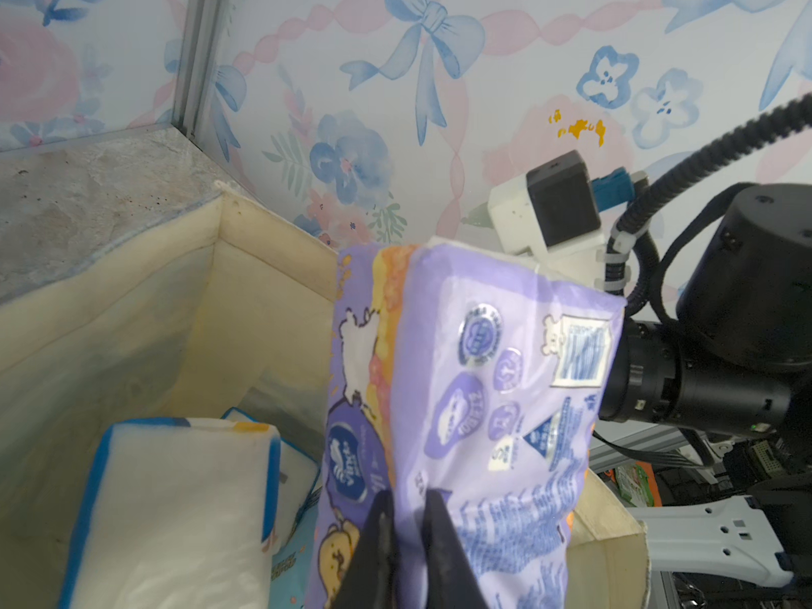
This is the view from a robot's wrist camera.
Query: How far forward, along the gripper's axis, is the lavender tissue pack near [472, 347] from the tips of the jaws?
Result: Around 10 millimeters forward.
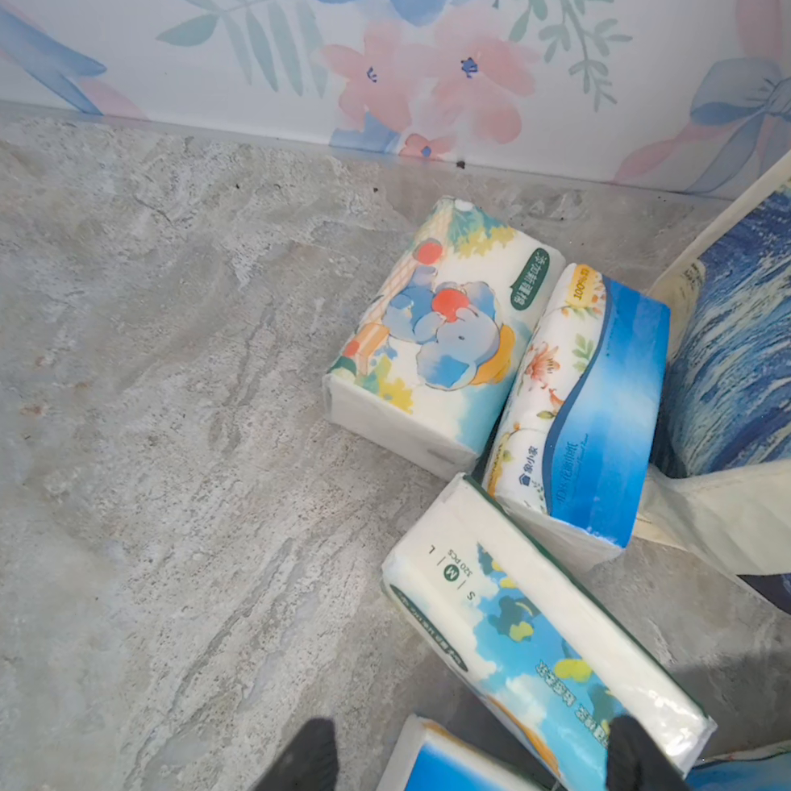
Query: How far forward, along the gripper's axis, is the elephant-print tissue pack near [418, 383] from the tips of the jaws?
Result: Around 200 millimeters forward.
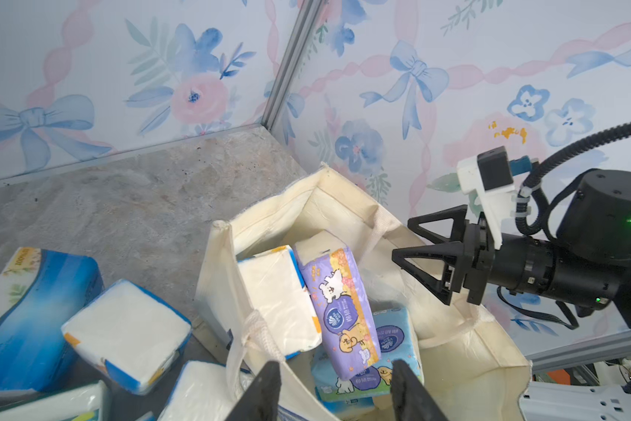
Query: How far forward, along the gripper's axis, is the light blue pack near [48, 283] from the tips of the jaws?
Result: Around 152 millimeters forward.
